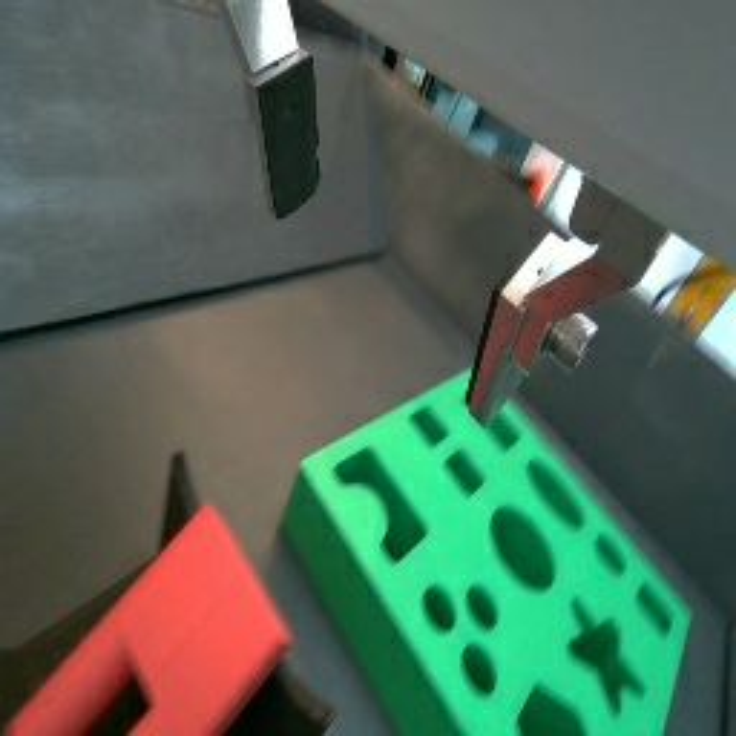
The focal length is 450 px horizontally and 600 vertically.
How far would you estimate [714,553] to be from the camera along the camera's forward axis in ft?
1.45

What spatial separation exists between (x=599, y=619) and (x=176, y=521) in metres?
0.28

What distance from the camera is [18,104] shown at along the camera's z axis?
32.3 centimetres

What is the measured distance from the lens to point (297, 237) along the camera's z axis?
50.9 cm

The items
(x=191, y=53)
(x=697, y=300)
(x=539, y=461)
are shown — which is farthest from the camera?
(x=697, y=300)

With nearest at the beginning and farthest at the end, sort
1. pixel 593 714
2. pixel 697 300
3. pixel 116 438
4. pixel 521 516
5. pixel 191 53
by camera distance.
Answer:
1. pixel 593 714
2. pixel 116 438
3. pixel 521 516
4. pixel 191 53
5. pixel 697 300

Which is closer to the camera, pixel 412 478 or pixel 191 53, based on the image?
pixel 412 478

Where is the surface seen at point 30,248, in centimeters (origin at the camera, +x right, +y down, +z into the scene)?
(-23.8, -6.5, 32.1)

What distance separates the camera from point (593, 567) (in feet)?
1.11

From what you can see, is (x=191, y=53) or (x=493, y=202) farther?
(x=493, y=202)

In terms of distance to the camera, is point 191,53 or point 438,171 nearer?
point 191,53

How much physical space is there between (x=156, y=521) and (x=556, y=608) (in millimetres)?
265

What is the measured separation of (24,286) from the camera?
31.7 cm

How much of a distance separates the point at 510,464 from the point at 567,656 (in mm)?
121

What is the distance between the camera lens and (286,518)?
308 millimetres

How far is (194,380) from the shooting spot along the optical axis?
36.0 centimetres

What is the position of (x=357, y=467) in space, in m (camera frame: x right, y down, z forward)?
(-0.001, 0.054, 0.325)

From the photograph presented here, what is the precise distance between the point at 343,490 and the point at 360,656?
7.7 cm

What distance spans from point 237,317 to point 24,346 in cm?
16.6

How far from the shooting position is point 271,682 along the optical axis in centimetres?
20.0

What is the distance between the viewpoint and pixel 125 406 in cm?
32.0

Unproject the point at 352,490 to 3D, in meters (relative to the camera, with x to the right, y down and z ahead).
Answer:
(-0.005, 0.059, 0.291)

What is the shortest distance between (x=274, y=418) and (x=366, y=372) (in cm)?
11.8
